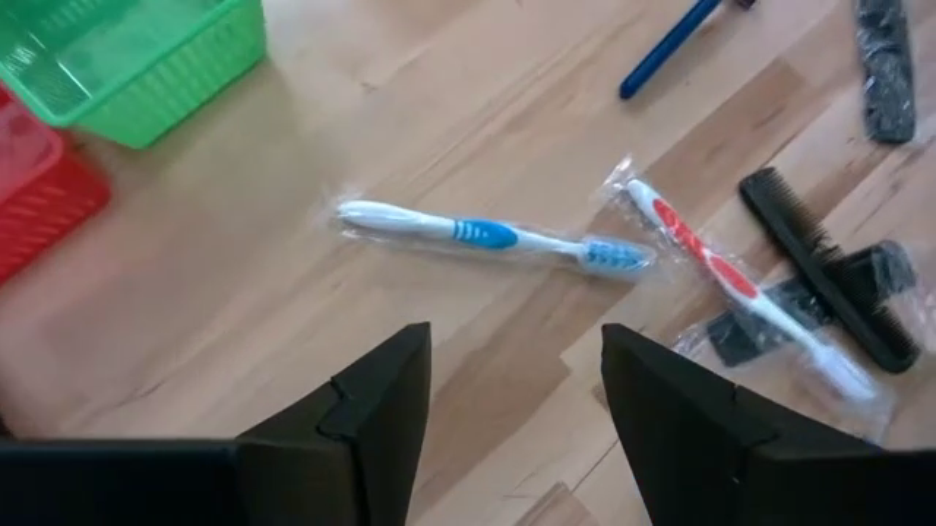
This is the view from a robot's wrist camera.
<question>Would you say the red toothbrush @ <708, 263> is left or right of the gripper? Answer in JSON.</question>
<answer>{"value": "right"}</answer>
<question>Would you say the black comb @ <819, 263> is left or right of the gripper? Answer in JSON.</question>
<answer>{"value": "right"}</answer>
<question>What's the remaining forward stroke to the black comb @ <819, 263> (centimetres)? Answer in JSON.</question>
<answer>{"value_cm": 14.8}</answer>
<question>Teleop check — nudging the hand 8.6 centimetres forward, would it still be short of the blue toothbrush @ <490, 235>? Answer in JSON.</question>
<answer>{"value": true}</answer>
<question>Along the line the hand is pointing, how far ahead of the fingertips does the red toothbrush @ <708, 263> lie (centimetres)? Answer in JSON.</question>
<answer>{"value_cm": 14.2}</answer>
